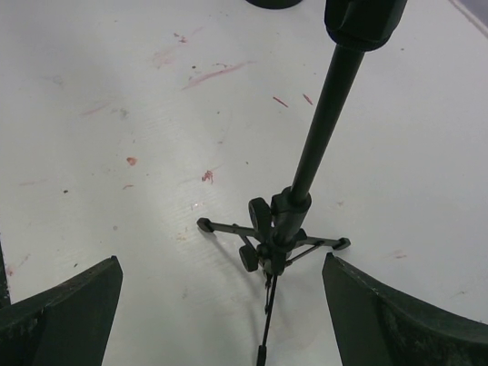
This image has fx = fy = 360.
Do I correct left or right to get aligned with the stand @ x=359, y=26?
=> Going by the photo, right.
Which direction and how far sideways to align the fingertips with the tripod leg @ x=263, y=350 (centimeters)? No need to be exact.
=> Close to 3 centimeters right.
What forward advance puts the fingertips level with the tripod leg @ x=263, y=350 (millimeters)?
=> 37 millimeters from the fingertips.
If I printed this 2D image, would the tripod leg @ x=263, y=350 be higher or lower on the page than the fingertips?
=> In the 2D image, the tripod leg @ x=263, y=350 appears lower than the fingertips.
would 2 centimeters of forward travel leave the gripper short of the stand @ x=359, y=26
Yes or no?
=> yes
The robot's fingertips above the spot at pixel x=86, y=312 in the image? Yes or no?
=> Yes.
